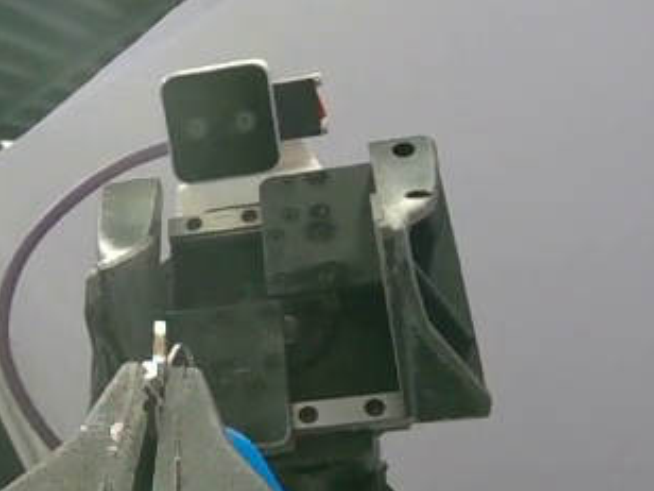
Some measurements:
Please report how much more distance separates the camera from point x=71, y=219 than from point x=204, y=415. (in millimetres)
764
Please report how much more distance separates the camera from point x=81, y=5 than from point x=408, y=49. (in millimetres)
2638
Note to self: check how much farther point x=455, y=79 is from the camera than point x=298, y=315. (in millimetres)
499
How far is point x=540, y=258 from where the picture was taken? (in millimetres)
784
